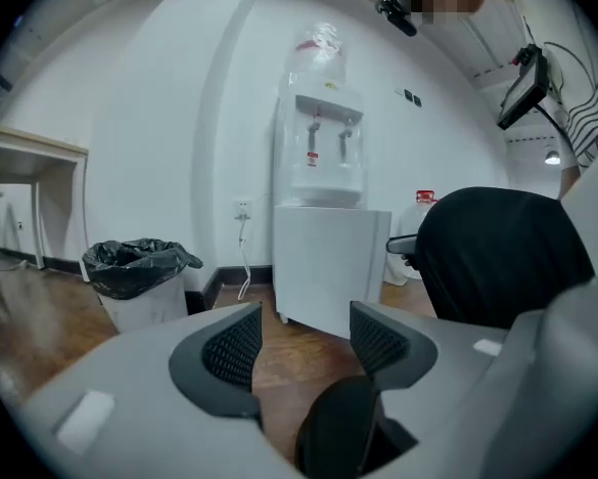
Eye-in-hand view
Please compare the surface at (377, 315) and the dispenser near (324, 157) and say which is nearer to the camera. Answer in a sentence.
The surface at (377, 315) is nearer the lens.
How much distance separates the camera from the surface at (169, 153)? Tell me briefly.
Roughly 15.3in from the viewpoint.
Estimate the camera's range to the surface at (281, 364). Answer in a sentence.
I'd say 13.3in.
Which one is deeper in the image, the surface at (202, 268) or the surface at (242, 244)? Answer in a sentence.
The surface at (242, 244) is further away.
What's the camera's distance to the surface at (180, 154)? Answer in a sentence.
I'd say 15.7in.
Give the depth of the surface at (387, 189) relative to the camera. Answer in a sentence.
The surface at (387, 189) sits about 32.7in away.
